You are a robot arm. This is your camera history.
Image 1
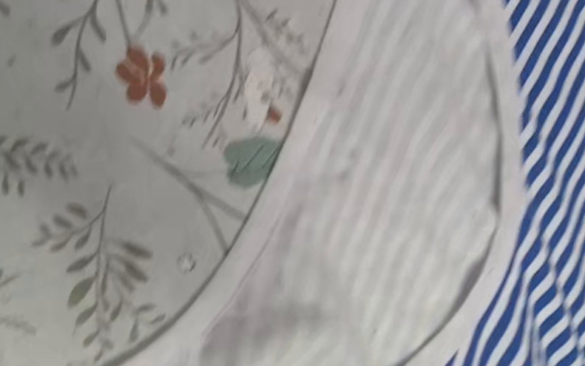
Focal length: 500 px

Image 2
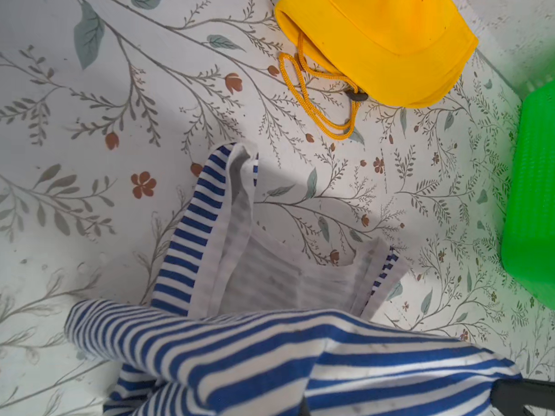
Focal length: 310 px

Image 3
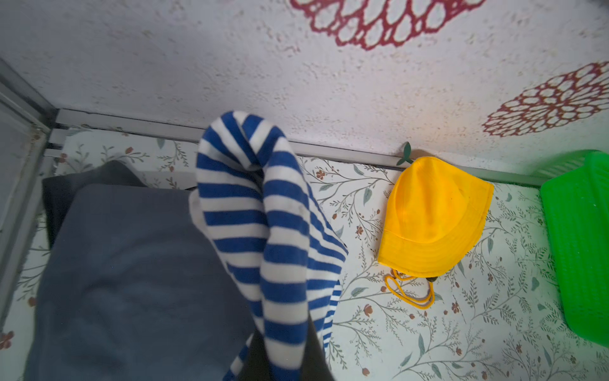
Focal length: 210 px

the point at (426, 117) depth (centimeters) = 33.0
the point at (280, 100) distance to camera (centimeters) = 29.9
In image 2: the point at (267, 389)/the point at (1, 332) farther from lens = point at (1, 332)
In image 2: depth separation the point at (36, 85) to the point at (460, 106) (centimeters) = 21.2
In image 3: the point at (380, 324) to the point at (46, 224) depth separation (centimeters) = 6.5
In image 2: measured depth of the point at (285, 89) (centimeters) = 26.6
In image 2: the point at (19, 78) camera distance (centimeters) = 18.0
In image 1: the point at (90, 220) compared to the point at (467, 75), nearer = point at (90, 220)
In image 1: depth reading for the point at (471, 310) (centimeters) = 22.3
